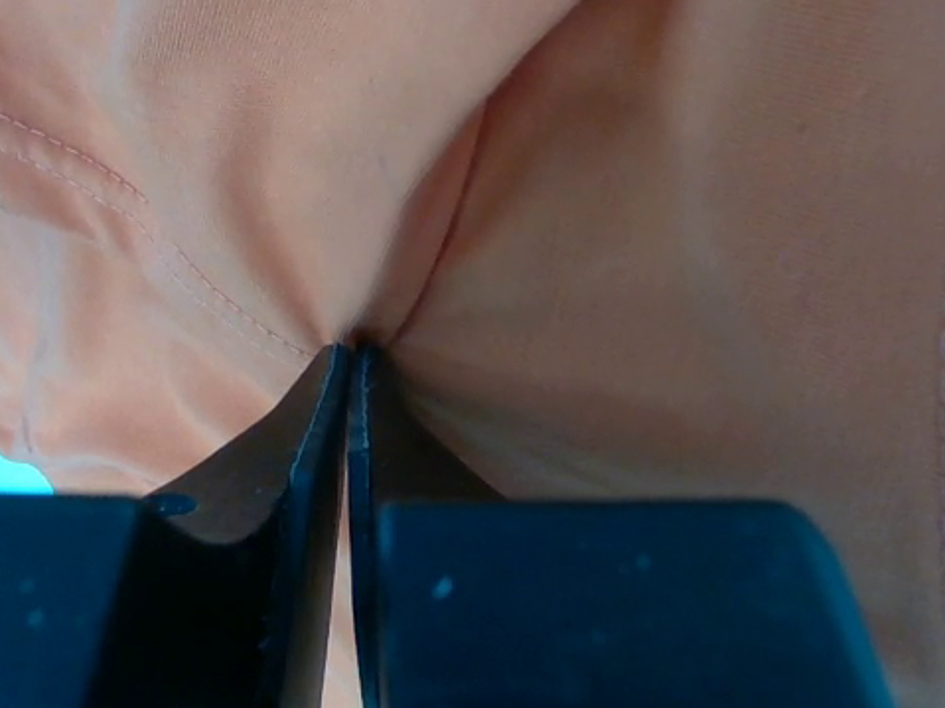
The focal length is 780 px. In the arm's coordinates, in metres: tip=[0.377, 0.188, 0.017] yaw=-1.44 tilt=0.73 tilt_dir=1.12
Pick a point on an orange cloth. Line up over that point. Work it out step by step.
Orange cloth: pixel (596, 99)
Where the gripper would land: (352, 363)
Gap right in the picture ≈ 0.041 m
Gap up in the picture ≈ 0.060 m
Picture right, in the arm's axes = (cos(yaw), sin(yaw)) = (cos(-1.44), sin(-1.44)) = (0.130, -0.991)
Picture up, in the arm's axes = (-sin(yaw), cos(yaw)) = (0.991, 0.130)
Move = gap right × picture right + gap up × picture up = 0.041 × (0.130, -0.991) + 0.060 × (0.991, 0.130) = (0.065, -0.033) m
Target = tip + move = (0.377, 0.188) + (0.065, -0.033) = (0.442, 0.155) m
Length of the move = √(0.065² + (-0.033)²) = 0.073 m
Lined up before moving (within 0.02 m)? 0.073 ≥ 0.02, so no
